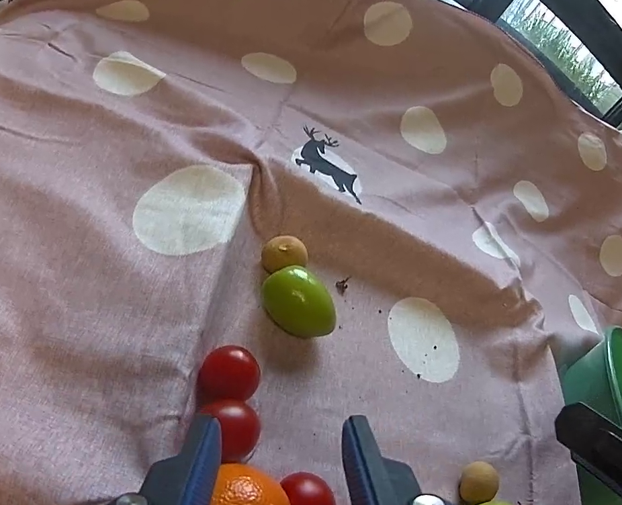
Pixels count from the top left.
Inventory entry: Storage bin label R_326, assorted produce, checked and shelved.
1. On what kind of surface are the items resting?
A pink cloth with pale spots
2. Does the small brown fruit at (283,253) sit beyond the 13 inches mark from the camera?
no
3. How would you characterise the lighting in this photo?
The scene is lit by soft, diffuse light with gentle shadows.
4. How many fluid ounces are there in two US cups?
16 fluid ounces
5. Would the green fruit at (297,301) be more than 20 inches from the camera in this shot?
no
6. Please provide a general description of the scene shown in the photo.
Several round fruits and vegetables, including red tomatoes, an orange fruit, a green fruit and small brown fruits, rest on a creased pink cloth with pale spots. The two dark jaws of a gripper extend into view from the bottom edge. A green container stands at the right side, and part of a window is visible in the upper right corner.
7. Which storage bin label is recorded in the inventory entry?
R_326
